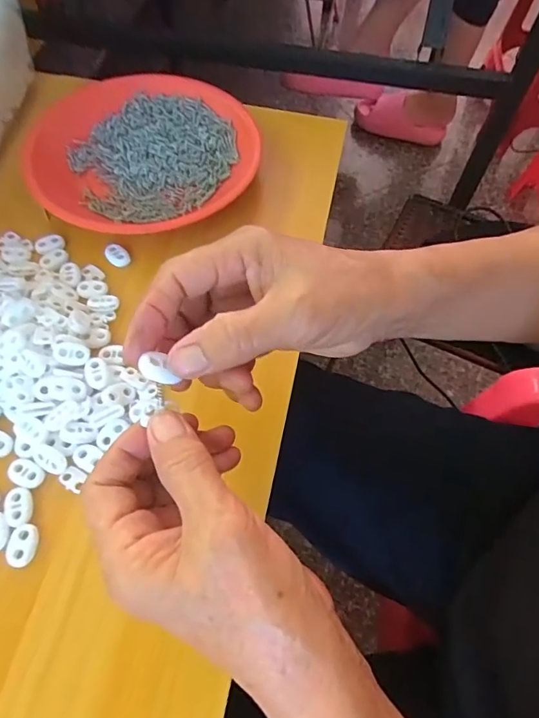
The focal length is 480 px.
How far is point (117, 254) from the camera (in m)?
0.375
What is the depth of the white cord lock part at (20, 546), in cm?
27.2
